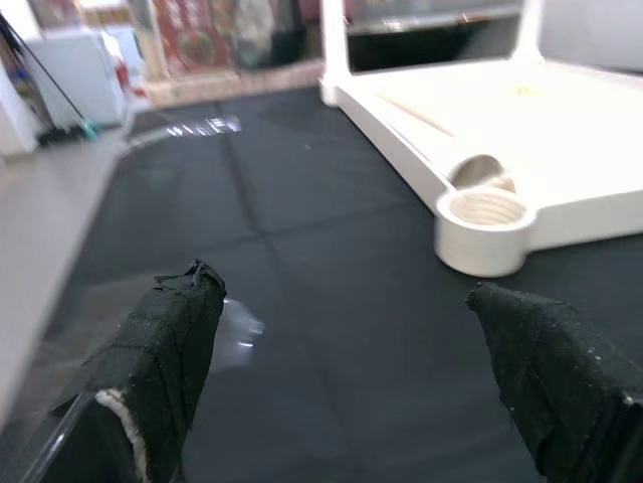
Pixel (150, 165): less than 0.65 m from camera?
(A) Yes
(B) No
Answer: (A)
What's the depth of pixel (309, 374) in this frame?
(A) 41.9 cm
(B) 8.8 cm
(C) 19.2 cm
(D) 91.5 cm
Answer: (C)
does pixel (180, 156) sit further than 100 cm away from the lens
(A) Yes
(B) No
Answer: (B)
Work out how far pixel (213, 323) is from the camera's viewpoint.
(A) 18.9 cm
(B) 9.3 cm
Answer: (B)
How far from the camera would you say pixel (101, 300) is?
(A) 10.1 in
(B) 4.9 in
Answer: (A)
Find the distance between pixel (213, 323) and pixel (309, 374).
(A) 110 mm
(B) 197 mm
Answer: (A)
